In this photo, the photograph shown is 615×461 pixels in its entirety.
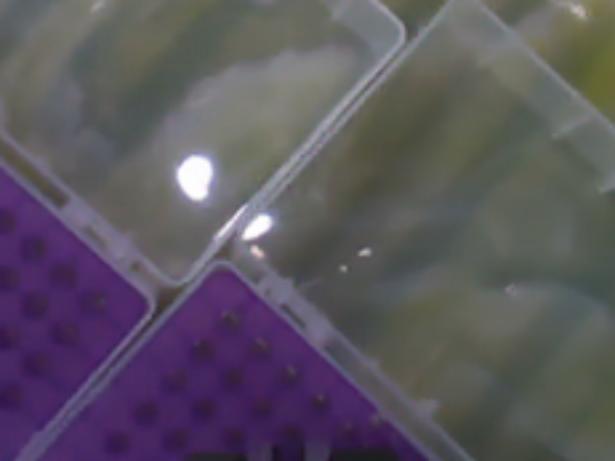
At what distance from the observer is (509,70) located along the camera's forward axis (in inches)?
12.07

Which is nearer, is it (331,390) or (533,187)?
(331,390)

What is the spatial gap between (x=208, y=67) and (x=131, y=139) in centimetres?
2.7

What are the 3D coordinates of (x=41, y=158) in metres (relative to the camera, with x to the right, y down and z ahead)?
(-0.067, -0.018, 0.301)

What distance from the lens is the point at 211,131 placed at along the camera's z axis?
0.303 m

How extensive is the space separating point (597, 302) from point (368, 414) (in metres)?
0.079

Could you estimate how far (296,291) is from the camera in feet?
0.998

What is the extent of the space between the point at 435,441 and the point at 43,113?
0.128m

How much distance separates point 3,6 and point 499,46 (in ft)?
0.415

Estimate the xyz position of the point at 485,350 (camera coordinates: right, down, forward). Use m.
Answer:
(0.045, 0.030, 0.307)

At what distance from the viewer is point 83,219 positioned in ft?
0.988

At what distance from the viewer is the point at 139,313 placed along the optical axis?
26.0 centimetres

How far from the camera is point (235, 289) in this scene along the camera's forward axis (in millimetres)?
261

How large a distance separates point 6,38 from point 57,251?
7.0 cm

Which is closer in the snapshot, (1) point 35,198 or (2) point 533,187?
(1) point 35,198

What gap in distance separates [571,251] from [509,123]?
0.036 meters

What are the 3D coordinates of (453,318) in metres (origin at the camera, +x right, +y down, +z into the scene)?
(0.037, 0.022, 0.306)

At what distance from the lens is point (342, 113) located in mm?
304

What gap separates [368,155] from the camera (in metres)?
0.305

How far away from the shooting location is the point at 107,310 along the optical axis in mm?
259
